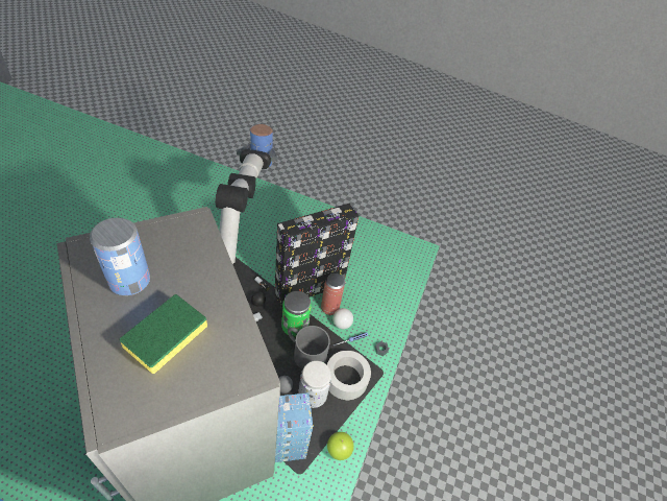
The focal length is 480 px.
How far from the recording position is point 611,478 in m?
1.992

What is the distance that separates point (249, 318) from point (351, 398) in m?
0.518

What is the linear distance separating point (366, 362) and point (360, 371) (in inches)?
1.38

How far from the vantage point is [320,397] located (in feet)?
3.723

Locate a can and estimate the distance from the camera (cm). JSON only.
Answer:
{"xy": [332, 293], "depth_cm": 127.8}

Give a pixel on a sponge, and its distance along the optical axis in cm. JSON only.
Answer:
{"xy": [164, 333], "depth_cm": 72.6}

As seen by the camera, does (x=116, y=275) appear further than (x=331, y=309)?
No

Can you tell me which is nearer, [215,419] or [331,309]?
[215,419]

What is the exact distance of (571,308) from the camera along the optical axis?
254.5 centimetres

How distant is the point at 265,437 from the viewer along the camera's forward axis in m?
0.860

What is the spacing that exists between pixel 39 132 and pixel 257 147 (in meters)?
0.870

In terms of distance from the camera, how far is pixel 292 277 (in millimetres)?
1270

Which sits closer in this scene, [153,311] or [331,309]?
[153,311]

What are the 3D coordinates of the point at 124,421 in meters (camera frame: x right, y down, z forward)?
(-0.287, 0.234, 0.662)

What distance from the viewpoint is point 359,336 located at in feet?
4.308

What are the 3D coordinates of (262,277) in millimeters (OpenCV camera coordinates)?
(-210, 78, 1417)

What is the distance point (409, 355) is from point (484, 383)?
1.177 ft

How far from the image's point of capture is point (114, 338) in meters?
0.738

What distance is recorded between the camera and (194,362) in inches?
28.67

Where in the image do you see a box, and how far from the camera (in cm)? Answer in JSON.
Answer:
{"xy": [293, 427], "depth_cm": 94.2}
